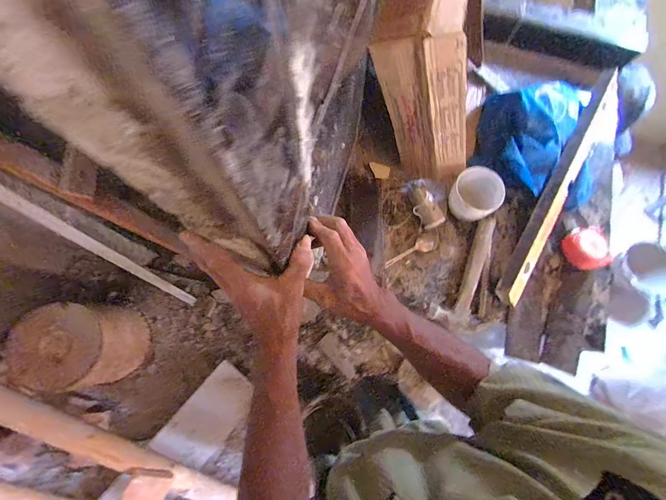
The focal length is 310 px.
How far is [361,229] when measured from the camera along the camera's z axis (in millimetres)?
641

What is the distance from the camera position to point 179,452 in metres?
1.214

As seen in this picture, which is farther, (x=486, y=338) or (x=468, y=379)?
(x=486, y=338)

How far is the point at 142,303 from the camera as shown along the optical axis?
125.3cm

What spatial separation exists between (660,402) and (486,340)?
1.185 meters

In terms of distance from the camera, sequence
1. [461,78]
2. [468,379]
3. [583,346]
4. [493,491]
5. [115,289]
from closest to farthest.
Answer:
[493,491], [468,379], [461,78], [583,346], [115,289]

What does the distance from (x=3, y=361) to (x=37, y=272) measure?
0.910ft

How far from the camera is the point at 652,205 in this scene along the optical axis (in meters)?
1.499

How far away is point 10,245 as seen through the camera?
964 mm

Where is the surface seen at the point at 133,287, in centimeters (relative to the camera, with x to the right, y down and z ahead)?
(-79.8, 14.9, 123.8)

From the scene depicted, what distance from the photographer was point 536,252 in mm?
639

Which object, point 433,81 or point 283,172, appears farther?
point 433,81

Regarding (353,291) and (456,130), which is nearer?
(353,291)

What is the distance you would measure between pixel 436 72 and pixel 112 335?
4.458ft

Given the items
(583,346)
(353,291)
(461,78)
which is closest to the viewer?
(353,291)

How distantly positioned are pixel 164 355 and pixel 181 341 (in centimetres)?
7.8

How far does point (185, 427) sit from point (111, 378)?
0.340m

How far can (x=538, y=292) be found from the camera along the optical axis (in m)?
0.634

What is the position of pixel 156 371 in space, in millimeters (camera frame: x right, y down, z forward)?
(-706, 487, 1243)

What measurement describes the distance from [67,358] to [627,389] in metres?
2.122

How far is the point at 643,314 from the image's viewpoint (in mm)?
1431

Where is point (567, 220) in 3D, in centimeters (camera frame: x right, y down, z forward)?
(50.7, -6.5, 67.1)

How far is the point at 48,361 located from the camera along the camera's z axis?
1032mm
